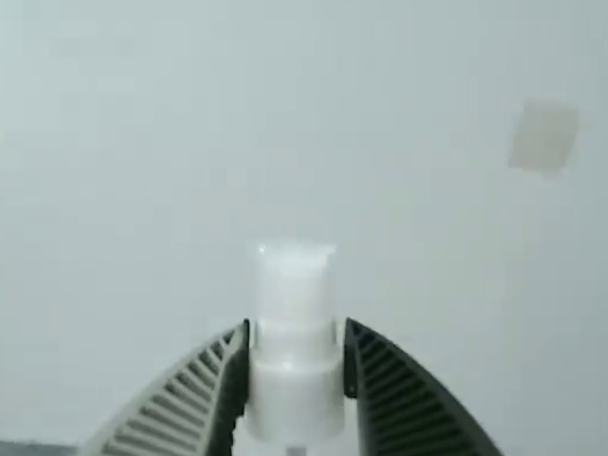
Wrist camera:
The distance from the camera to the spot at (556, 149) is nineteen inches.
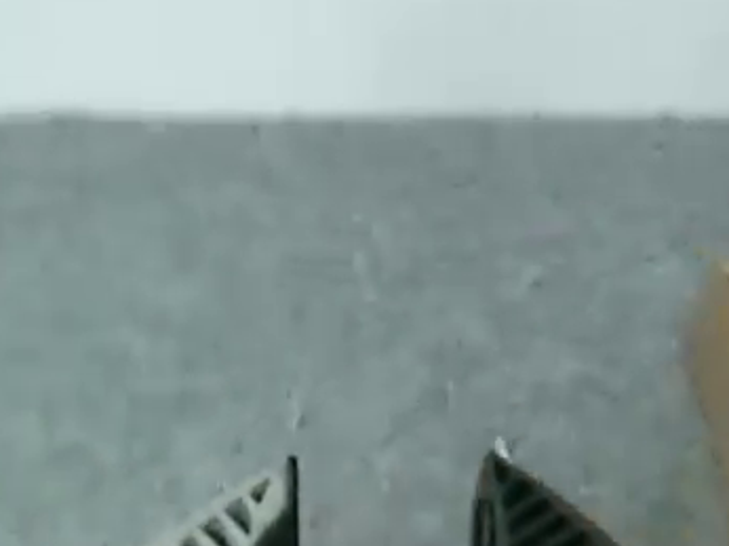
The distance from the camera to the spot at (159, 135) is nineteen inches.
